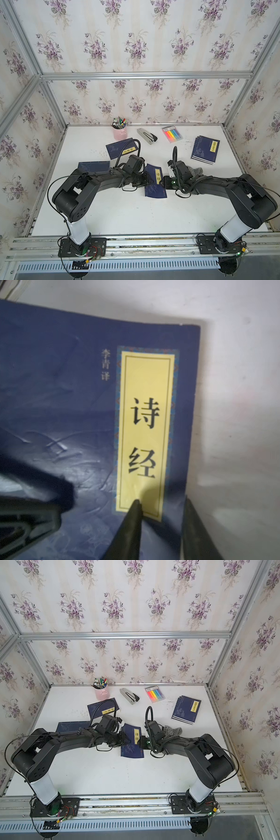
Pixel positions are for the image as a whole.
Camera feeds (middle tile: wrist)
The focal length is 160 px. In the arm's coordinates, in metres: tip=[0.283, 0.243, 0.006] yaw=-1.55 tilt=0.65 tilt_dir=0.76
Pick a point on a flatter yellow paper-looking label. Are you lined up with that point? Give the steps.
Flatter yellow paper-looking label: at (144, 425)
Going straight down, the gripper lands at: (158, 509)
Offset right in the picture ≈ -0.005 m
Offset up in the picture ≈ 0.047 m
Picture right, in the arm's axes = (cos(yaw), sin(yaw)) = (cos(-1.55), sin(-1.55)) = (0.021, -1.000)
Picture up, in the arm's axes = (-sin(yaw), cos(yaw)) = (1.000, 0.021)
Move = offset right * picture right + offset up * picture up = -0.005 * (0.021, -1.000) + 0.047 * (1.000, 0.021) = (0.047, 0.006) m
Goal = tip + move = (0.283, 0.243) + (0.047, 0.006) = (0.330, 0.249) m
Distance to move = sqrt(0.047^2 + 0.006^2) = 0.047 m
Lined up (within 0.02 m)? 0.047 >= 0.02, so no
